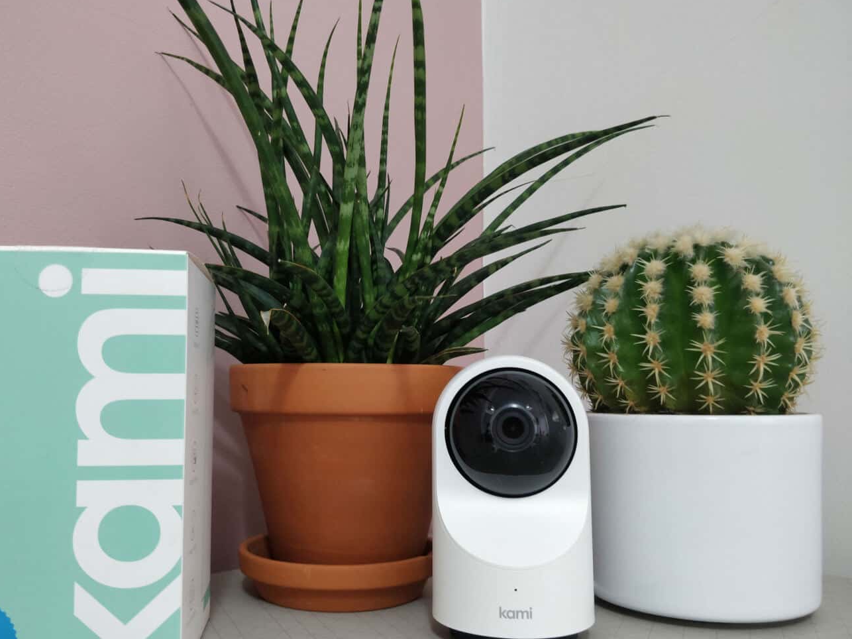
What does the terracotta pot at (342, 456) measure across? Roughly is fine.
~4 inches
Width of the white ceramic pot at (709, 515) please. Roughly is fine.
~4 inches
From the white security camera at (513, 508), how far is the snake plant leaf at (456, 263)? Roughly is fine.
~4 inches
What's the camera's distance to the white ceramic pot at (709, 515)? Roughly is fine.
~16 inches
Measure the width of the camera lens at (511, 432) from the image. Roughly is fine.
~2 inches
